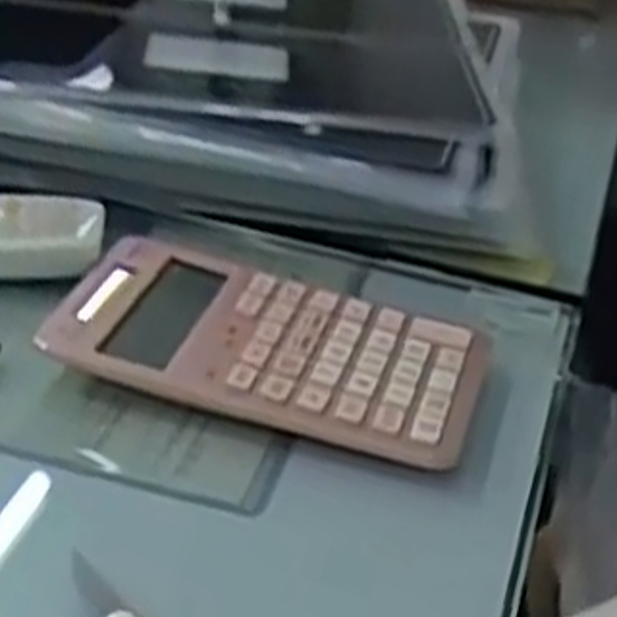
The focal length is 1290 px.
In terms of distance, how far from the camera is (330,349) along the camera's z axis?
0.545 m

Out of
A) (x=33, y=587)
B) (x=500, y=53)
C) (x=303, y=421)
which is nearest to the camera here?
(x=33, y=587)

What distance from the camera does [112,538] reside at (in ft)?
1.568

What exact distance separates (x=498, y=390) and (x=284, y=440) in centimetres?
10.7

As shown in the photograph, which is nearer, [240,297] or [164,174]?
[240,297]

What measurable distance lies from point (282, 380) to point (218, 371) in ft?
0.089

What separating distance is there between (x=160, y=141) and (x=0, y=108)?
0.084 meters

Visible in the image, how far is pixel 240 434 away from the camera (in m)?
0.508

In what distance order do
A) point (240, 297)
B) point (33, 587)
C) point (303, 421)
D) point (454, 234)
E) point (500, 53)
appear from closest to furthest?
point (33, 587) < point (303, 421) < point (240, 297) < point (454, 234) < point (500, 53)

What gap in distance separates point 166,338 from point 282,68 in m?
0.190

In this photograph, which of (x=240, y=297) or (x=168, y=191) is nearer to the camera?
(x=240, y=297)

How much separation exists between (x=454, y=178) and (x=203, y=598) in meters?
0.251

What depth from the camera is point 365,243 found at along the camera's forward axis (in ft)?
2.097

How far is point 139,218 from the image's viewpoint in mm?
661

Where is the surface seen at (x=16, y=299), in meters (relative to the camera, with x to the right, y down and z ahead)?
(-0.134, -0.004, 0.589)

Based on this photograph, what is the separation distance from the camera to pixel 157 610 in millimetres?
482

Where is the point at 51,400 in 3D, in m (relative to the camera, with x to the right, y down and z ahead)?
(-0.104, 0.037, 0.515)

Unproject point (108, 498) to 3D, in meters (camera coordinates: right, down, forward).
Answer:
(-0.075, 0.071, 0.475)

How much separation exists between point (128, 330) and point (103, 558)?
14.5cm

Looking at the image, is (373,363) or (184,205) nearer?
(373,363)

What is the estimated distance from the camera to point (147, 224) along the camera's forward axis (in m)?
0.663

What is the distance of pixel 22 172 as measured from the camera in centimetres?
65.3

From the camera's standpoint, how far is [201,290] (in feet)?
1.967
